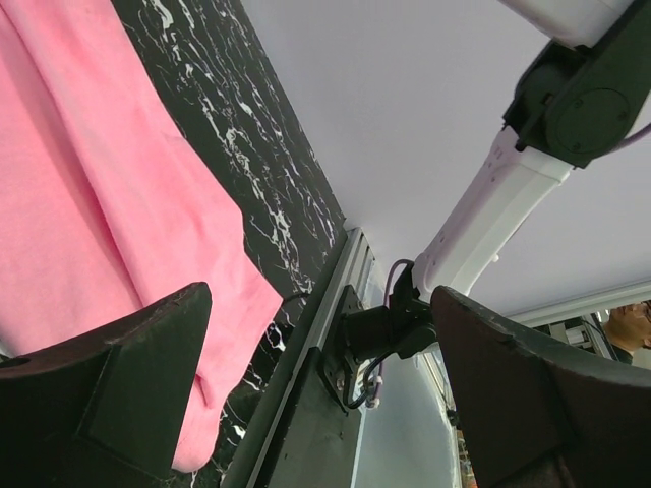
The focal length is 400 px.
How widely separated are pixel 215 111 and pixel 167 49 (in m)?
0.07

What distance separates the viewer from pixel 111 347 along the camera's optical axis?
8.5 cm

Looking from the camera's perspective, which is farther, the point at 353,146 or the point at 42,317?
the point at 353,146

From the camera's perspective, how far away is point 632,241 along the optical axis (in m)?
0.71

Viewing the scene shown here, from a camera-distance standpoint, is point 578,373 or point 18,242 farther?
point 18,242

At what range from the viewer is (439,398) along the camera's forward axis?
93.7 centimetres

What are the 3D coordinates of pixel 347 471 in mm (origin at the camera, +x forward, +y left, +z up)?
(420, -22, -238)

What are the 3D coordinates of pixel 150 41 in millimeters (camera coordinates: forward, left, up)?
(365, 165, 192)

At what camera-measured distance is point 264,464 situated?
12.78 inches

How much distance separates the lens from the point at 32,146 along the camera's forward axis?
21.7 cm

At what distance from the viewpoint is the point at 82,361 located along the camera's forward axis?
2.94 inches

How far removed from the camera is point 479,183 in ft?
1.25

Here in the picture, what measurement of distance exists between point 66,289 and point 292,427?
0.767 ft

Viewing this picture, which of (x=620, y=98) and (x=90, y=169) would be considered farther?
(x=620, y=98)

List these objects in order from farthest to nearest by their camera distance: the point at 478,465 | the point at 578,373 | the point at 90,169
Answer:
the point at 90,169
the point at 478,465
the point at 578,373

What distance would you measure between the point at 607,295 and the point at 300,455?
69.7cm

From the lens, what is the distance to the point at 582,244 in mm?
726

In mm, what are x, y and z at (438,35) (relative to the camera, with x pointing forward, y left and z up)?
(621, -177, 336)

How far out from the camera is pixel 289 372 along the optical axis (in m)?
0.41

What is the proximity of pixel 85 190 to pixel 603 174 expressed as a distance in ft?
2.45

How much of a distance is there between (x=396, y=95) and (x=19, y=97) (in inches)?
22.23

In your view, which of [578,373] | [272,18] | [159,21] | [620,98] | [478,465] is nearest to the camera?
[578,373]

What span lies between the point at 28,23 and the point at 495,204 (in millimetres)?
369
